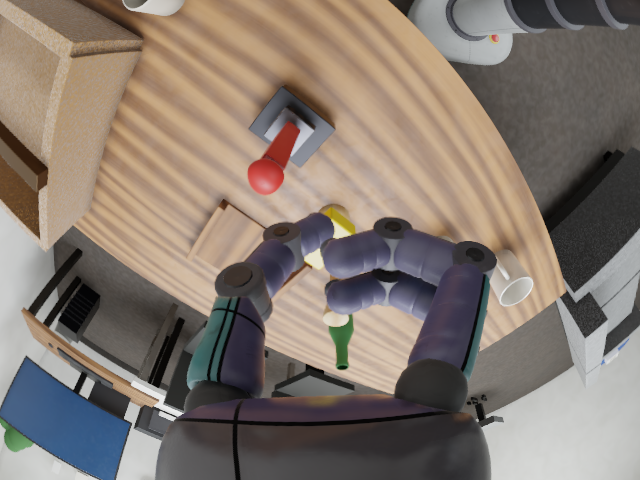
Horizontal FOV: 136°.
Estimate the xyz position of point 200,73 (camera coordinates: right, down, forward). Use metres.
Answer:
(-0.208, -0.290, 0.376)

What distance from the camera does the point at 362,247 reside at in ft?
0.21

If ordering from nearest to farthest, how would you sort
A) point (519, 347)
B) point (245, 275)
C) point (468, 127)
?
1. point (245, 275)
2. point (468, 127)
3. point (519, 347)

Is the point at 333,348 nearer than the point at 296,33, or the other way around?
the point at 296,33

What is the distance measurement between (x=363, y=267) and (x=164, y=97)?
20.58 inches

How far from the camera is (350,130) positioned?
1.446 feet

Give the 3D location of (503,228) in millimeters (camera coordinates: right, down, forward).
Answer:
(442, -28, 547)

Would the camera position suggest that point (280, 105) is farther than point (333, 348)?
No

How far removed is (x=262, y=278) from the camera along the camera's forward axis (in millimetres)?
66

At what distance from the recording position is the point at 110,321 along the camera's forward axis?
7.200 feet

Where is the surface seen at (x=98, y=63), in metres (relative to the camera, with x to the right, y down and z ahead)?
(-0.341, -0.272, 0.251)

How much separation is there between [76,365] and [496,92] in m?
3.10

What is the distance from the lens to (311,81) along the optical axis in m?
0.39

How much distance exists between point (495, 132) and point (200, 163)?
580 millimetres

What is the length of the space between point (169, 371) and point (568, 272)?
3915mm

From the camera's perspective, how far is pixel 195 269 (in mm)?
645

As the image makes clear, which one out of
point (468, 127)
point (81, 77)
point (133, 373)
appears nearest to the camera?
point (81, 77)

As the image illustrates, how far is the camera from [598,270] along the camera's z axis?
80.3 cm

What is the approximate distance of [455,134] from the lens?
1.414ft

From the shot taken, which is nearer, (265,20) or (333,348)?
(265,20)

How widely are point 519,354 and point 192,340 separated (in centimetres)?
339.5

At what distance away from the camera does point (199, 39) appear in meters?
0.34

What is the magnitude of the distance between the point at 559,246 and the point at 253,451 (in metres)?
1.67
